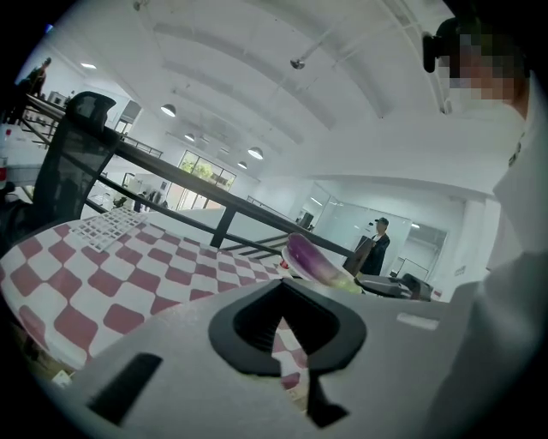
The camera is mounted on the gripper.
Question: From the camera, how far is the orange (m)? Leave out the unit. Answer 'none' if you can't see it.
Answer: none

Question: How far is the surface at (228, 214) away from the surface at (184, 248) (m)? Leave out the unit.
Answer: 0.30

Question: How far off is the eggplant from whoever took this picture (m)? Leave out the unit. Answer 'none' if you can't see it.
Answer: 0.22

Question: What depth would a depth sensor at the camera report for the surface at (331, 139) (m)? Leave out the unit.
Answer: 2.98

